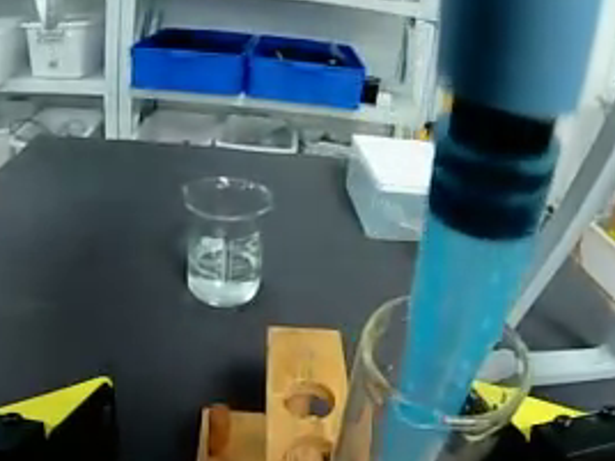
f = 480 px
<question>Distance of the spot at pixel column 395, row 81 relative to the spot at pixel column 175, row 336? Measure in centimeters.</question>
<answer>Somewhere around 209.2 centimeters.</answer>
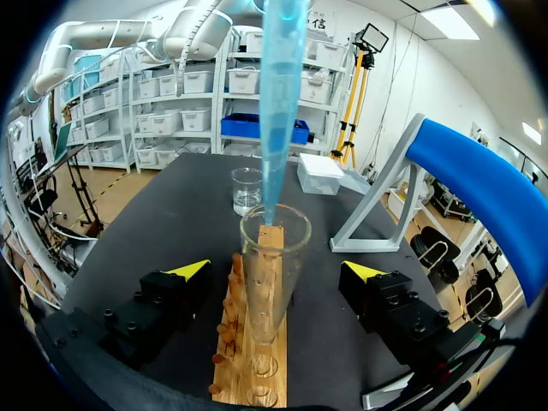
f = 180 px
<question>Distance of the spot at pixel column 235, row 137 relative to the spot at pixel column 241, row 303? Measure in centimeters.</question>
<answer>Somewhere around 166.6 centimeters.</answer>
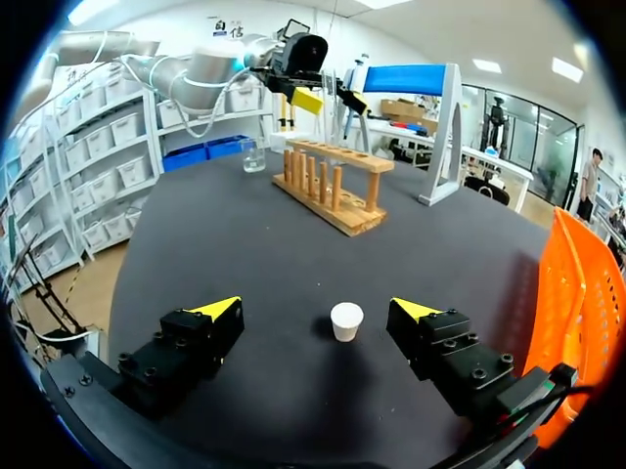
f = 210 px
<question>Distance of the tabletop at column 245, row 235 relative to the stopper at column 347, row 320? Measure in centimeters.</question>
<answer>Somewhere around 17.8 centimeters.</answer>
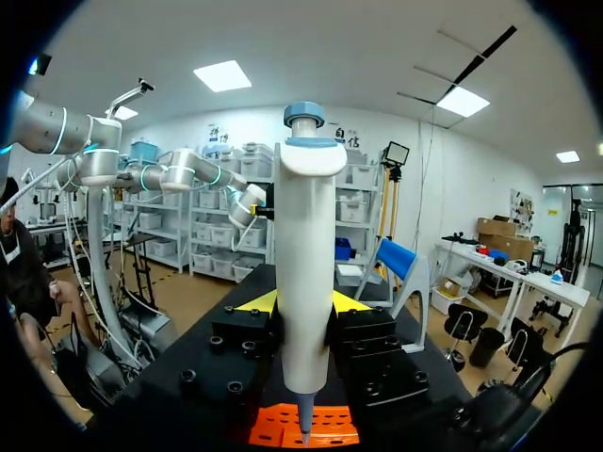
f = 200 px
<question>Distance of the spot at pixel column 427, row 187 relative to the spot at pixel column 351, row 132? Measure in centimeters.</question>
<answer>Somewhere around 139.7 centimeters.</answer>
